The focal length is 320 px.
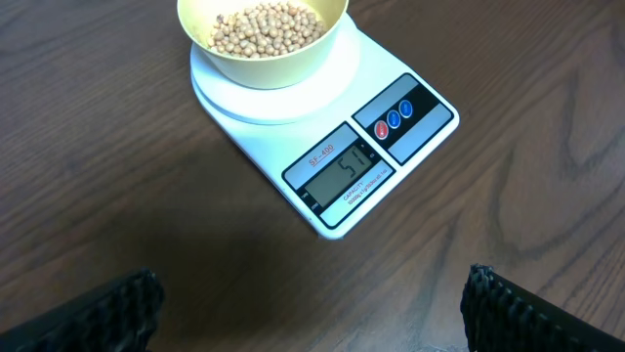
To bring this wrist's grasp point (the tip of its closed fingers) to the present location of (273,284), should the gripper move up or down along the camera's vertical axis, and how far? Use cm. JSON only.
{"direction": "down", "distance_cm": 4.0}

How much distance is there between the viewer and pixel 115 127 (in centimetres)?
27.3

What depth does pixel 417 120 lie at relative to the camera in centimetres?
25.2

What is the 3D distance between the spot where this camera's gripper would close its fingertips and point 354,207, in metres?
0.133

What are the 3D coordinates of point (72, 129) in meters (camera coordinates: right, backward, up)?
(-0.210, -0.273, 0.041)

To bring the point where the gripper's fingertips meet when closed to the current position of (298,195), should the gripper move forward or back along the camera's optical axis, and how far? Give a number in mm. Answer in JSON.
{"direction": "forward", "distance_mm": 130}

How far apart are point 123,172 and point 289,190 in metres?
0.140

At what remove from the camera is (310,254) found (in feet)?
0.742

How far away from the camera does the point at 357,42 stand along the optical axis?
0.265 metres

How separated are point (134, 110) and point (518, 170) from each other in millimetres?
328

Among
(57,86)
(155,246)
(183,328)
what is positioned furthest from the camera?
(57,86)

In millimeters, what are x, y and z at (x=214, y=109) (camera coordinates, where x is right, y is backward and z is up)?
(-80, -252, 54)

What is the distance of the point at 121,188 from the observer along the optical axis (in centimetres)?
24.9

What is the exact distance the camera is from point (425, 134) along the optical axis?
248mm

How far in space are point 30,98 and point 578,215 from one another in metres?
0.472

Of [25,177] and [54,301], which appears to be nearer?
[54,301]

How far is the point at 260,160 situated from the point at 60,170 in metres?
0.170

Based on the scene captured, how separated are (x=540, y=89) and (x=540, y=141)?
5.7cm

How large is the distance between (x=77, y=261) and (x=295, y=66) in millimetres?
208

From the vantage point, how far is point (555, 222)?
23.4 cm

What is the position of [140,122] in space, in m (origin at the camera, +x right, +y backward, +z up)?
(-0.152, -0.275, 0.047)

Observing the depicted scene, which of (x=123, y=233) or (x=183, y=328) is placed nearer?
(x=183, y=328)

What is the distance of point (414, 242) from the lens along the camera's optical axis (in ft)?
0.751

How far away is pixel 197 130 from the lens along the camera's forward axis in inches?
10.64

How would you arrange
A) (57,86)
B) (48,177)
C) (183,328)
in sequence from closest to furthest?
1. (183,328)
2. (48,177)
3. (57,86)

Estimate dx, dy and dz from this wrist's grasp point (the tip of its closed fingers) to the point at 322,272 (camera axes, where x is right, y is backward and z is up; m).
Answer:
(0.007, -0.126, -0.033)
